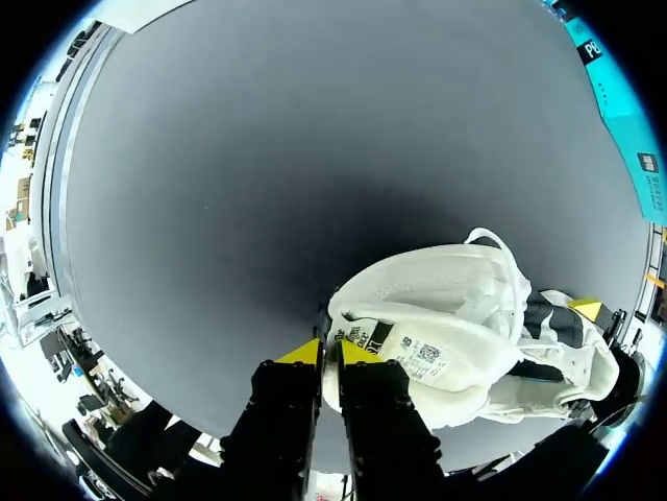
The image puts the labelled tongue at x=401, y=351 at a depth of 10.6cm.
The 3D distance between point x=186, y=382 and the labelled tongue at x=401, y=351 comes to 27.9cm.
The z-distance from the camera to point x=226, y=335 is 17.6cm.
